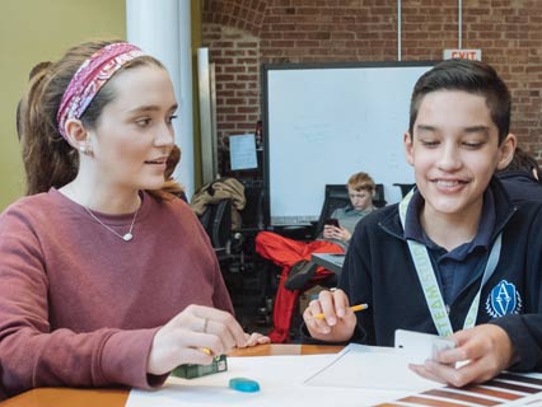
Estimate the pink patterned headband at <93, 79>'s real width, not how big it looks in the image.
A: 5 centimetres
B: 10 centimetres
A
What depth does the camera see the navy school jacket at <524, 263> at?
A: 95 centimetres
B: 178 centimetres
B
